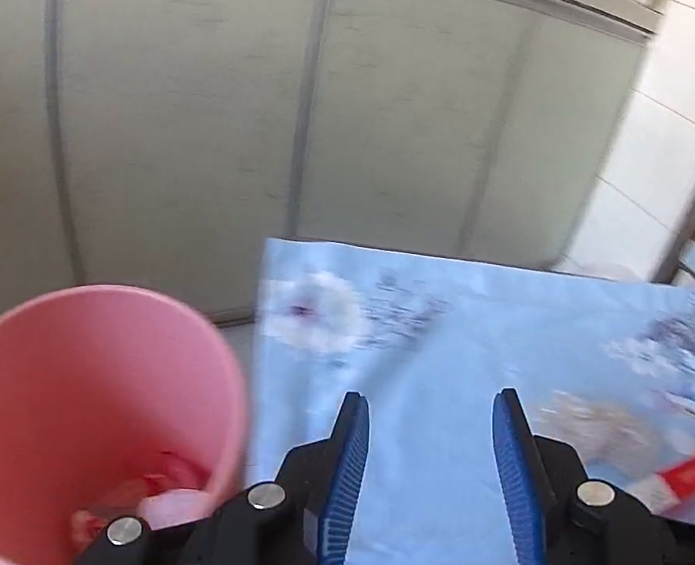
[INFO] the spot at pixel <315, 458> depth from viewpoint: 4 inches
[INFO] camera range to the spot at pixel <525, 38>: 30 inches
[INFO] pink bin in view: 1
